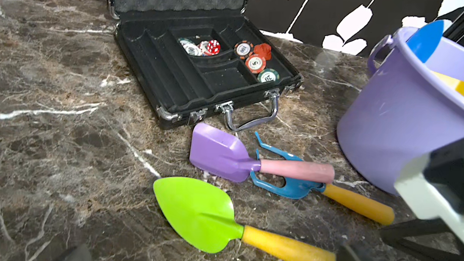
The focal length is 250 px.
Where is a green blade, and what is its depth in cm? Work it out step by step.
Position in the image: (197, 206)
Endpoints: (171, 226), (224, 192)
Apparent span = sqrt((224 - 171)^2 + (226 - 192)^2) = 63 px
Actual span: about 7.2 cm
Distance from the camera = focal length * actual span / apparent span = 250 * 7.2 / 63 = 28.6 cm
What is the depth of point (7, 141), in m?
0.280
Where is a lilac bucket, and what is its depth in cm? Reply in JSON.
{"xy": [409, 114], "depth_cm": 32.3}
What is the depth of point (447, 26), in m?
0.728
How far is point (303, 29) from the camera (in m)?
0.680
